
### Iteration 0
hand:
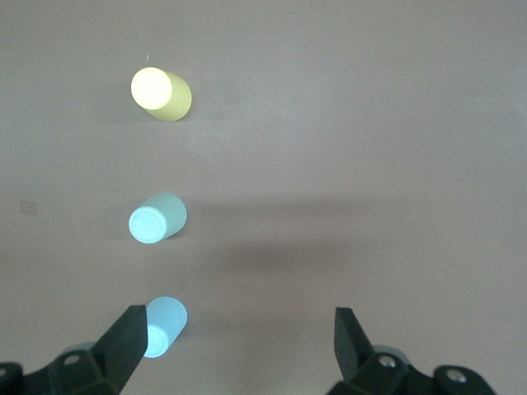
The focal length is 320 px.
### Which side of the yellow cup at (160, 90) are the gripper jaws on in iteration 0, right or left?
right

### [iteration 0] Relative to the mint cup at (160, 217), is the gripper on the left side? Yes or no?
no


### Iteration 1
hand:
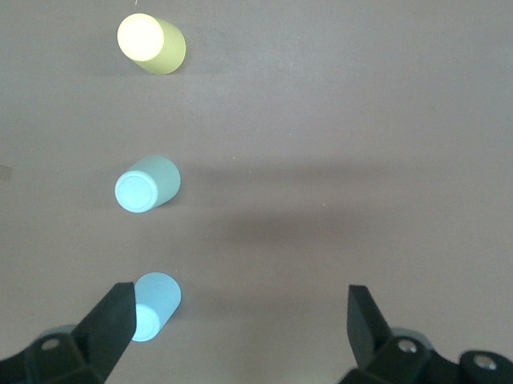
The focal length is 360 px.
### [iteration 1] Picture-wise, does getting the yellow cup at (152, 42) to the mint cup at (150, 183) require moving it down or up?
down

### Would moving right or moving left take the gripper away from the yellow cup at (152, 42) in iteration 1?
right

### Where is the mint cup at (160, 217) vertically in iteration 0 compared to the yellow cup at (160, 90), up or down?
down

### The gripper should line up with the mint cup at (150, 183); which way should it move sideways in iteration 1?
left

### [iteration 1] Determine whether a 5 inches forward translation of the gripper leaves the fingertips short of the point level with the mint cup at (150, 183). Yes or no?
yes

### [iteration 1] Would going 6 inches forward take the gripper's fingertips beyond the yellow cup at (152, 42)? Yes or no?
no

